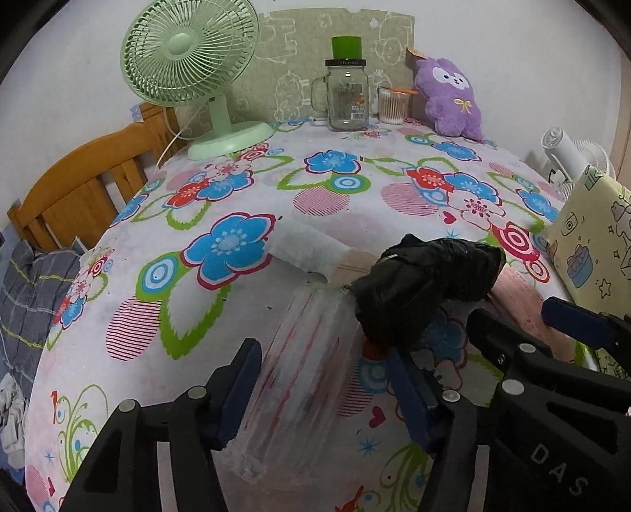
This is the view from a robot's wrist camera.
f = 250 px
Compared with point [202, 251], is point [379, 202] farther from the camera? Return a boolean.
True

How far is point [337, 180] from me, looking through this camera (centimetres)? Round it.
Around 27 centimeters.

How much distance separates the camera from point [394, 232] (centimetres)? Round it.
Around 19 centimeters.

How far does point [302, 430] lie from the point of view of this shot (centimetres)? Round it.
Around 10 centimeters.

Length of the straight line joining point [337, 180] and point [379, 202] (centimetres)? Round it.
Around 6 centimeters.

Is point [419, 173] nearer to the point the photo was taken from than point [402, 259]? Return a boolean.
False

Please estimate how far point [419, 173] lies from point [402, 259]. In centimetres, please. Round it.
Around 22 centimeters.

